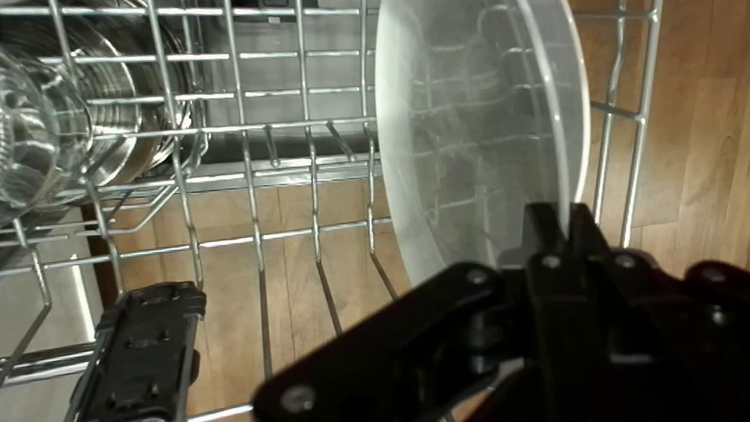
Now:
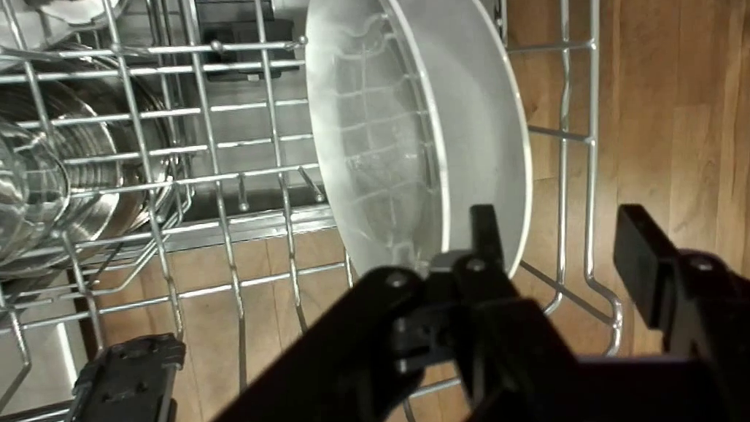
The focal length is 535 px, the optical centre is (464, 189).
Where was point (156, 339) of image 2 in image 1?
[176, 286]
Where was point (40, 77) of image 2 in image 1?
[64, 10]
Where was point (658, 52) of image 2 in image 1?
[689, 20]
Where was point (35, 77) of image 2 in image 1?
[59, 11]
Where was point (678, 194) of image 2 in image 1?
[694, 168]
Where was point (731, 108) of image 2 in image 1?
out of view
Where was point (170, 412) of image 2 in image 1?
[193, 363]
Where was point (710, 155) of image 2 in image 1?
[730, 130]
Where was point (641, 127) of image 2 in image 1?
[664, 97]
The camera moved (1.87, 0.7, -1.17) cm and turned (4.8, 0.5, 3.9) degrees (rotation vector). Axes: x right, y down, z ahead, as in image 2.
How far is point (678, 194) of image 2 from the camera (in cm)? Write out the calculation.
Same point in image 1: (694, 168)
Lens distortion: small
Without the rotation = (694, 168) rotated by (-4.8, -0.5, -3.9) degrees = (688, 197)
Disparity in x = 688 − 678 = 10 px
Pixels from centre = 688 − 464 = 224 px
Depth = (focal length × move right − pixels from centre × move ahead) ÷ disparity = (535 × 1.87 − 224 × (-1.17)) ÷ 10 = (1000.45 − (-262.08)) ÷ 10 = 1262.53 ÷ 10 = 126.3 cm
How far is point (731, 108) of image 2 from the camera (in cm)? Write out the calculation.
Same point in image 1: out of view, so can't triangulate
Depth ≈ 128.0 cm
